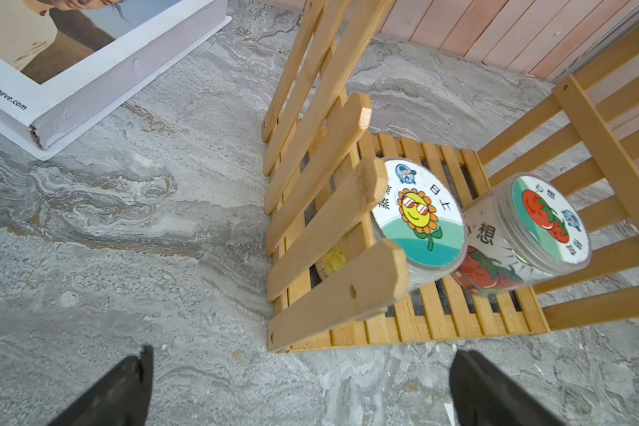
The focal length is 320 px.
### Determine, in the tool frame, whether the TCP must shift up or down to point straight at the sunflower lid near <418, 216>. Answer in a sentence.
In the gripper's own frame, the vertical direction toward the sunflower lid near <418, 216> is down.

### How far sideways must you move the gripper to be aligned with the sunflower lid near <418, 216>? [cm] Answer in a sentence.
Measured sideways from the fingers, the position of the sunflower lid near <418, 216> is 7.7 cm to the right.

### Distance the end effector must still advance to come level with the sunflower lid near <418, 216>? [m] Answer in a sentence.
The forward distance from the fingertips along the gripper's axis to the sunflower lid near <418, 216> is 0.115 m.

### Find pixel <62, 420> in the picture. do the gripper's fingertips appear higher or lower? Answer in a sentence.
The gripper's fingertips are higher in the picture.

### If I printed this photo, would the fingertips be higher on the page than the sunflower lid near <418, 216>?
No.

